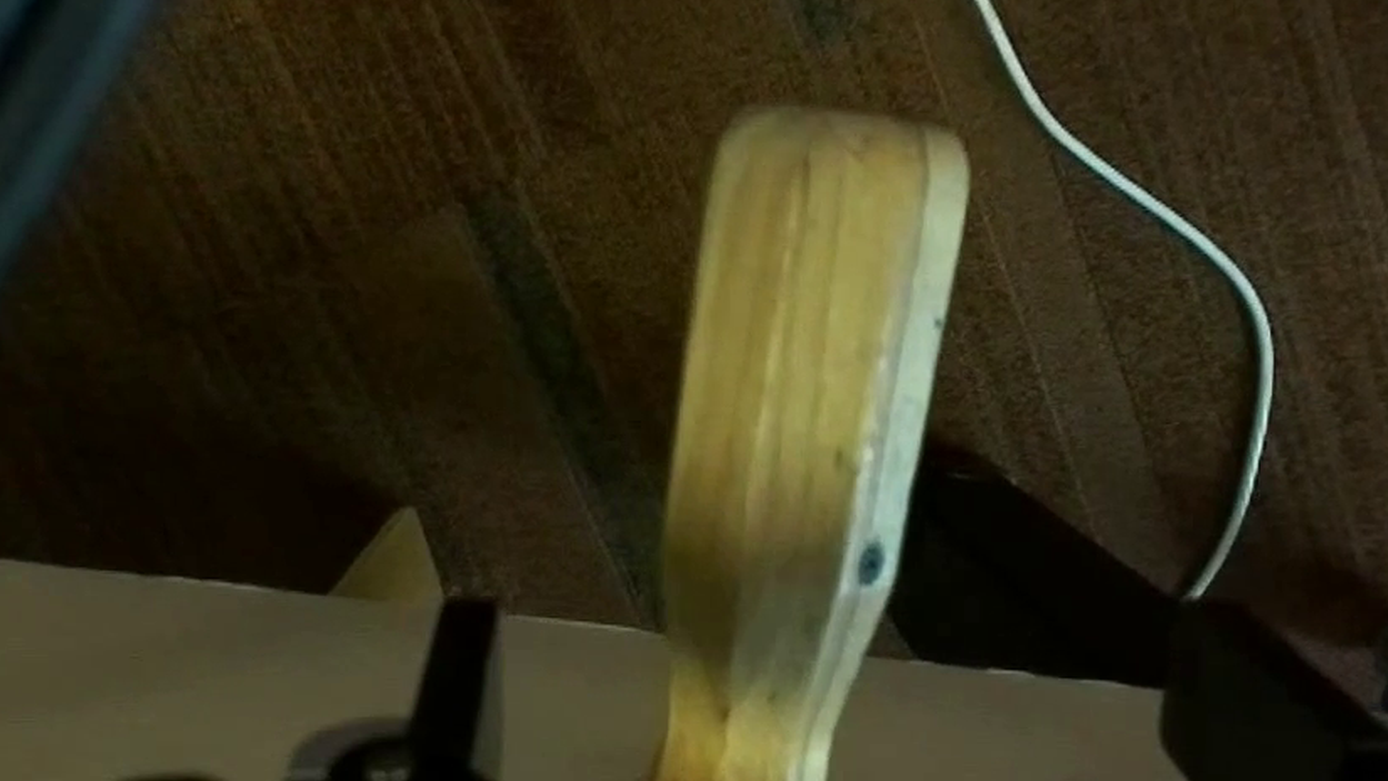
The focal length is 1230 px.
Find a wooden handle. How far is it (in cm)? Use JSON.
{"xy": [837, 201], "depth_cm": 15.9}
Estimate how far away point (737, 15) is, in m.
0.97
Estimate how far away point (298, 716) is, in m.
0.37
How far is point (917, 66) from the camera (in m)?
0.98
